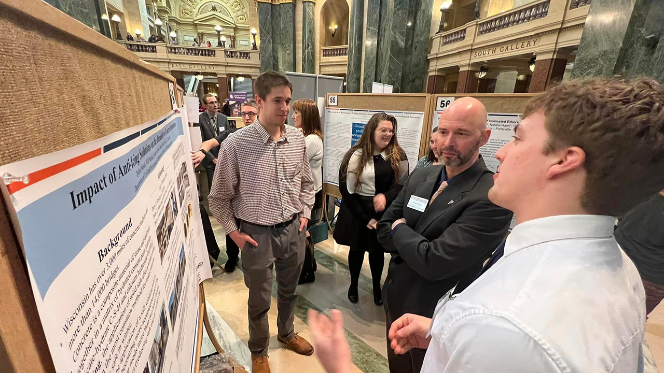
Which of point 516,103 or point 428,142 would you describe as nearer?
point 516,103

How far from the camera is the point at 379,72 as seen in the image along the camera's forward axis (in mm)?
9453

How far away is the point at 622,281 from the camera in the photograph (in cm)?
56

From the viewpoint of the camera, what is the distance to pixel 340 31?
18.3 metres

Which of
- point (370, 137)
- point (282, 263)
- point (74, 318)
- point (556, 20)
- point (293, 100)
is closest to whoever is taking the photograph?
point (74, 318)

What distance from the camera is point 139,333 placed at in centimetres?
53

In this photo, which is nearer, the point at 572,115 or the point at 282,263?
the point at 572,115

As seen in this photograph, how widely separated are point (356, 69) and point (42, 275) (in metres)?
11.6

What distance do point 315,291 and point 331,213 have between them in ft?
5.61

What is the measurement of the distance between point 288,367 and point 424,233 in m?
1.51

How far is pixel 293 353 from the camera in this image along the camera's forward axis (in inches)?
84.3

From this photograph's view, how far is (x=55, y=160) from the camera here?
33 cm

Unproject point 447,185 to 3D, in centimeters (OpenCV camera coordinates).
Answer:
(62, -1, 144)

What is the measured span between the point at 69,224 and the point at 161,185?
0.47 metres

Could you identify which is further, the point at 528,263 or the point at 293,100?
the point at 293,100

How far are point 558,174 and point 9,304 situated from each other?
3.15 ft

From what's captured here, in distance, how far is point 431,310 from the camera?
141 centimetres

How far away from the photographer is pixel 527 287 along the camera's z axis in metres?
0.54

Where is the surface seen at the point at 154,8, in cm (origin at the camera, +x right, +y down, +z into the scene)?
(-1311, -1322, 1973)

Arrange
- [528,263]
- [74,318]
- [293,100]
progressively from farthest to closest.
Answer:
[293,100]
[528,263]
[74,318]

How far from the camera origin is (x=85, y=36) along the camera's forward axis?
41 centimetres

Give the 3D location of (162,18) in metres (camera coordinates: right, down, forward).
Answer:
(-13.31, -13.22, 20.95)

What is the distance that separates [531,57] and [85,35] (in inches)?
464
